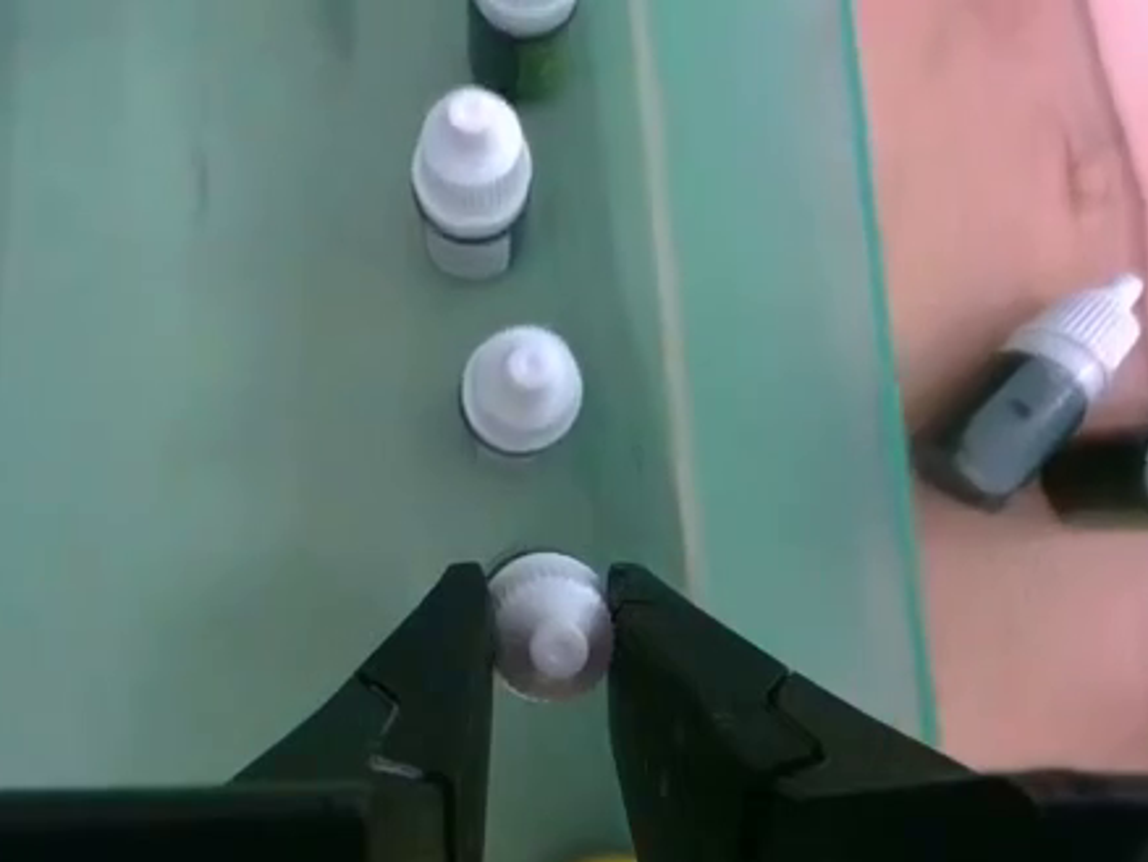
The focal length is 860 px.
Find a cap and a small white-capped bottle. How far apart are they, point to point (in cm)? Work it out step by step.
Cap: pixel (522, 381), depth ~ 10.9 cm
Small white-capped bottle: pixel (551, 617), depth ~ 9.5 cm
Offset across the image ~ 2.8 cm
Depth offset = 10.9 - 9.5 = 1.4 cm
Total distance = sqrt(offset across the image**2 + depth offset**2) = sqrt(2.8**2 + 1.4**2) = 3.1 cm
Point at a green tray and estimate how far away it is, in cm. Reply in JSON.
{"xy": [137, 486], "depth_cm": 15.5}
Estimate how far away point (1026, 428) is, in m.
0.139
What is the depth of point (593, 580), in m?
0.104
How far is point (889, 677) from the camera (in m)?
0.153
